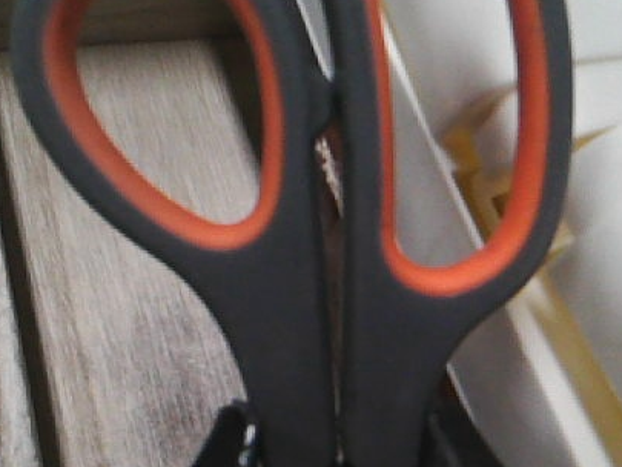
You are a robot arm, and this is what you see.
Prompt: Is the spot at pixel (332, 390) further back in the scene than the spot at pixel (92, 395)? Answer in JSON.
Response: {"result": false}

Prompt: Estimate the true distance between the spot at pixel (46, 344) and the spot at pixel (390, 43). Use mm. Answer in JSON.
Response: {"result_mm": 133}

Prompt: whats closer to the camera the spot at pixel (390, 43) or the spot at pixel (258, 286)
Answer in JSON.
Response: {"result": "spot at pixel (258, 286)"}

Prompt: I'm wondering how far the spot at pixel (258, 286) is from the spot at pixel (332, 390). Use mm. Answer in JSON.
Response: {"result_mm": 21}

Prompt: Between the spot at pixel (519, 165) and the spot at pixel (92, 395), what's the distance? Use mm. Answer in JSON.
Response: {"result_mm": 152}

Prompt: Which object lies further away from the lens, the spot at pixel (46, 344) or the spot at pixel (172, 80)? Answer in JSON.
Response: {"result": "spot at pixel (172, 80)"}

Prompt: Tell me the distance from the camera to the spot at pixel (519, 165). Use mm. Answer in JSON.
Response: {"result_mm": 112}

